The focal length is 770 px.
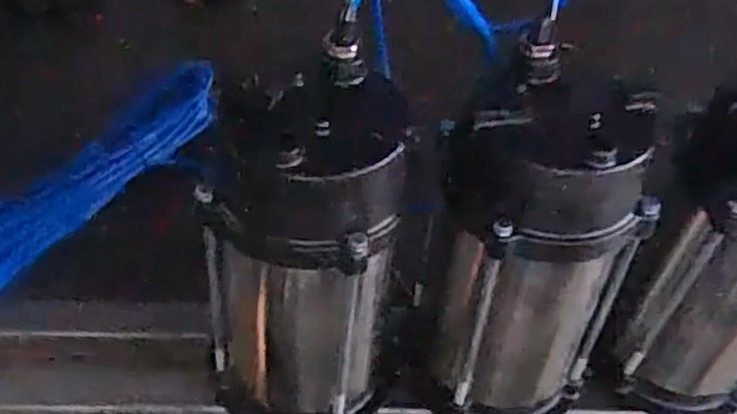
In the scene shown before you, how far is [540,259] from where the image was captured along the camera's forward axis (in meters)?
0.455

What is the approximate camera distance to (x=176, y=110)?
722 millimetres

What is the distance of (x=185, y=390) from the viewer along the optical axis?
22.34 inches

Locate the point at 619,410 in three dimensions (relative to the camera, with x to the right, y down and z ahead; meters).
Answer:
(0.192, 0.156, 0.603)

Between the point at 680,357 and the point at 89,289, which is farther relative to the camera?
the point at 89,289

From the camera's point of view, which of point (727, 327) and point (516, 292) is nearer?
point (516, 292)

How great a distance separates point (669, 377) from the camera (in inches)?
23.03

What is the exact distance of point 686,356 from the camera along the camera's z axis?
0.570 meters

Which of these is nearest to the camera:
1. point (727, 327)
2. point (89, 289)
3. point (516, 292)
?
point (516, 292)

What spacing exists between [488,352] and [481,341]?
15 mm

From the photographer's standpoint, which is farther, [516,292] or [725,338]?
[725,338]

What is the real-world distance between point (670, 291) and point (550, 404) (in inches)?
4.79

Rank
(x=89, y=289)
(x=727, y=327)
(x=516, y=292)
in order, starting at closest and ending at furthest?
(x=516, y=292) → (x=727, y=327) → (x=89, y=289)

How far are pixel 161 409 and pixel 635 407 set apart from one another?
358 millimetres

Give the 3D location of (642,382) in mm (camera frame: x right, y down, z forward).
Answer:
(206, 132, 591)

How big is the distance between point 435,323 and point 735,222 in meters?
0.225

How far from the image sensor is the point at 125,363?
1.960ft

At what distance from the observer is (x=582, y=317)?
510 mm

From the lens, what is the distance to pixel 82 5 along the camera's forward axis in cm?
99.4

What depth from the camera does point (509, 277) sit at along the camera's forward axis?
47.1 cm

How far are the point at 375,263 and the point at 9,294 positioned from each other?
0.336m

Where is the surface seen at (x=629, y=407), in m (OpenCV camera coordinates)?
(0.198, 0.153, 0.600)

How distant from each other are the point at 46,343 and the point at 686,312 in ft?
1.574
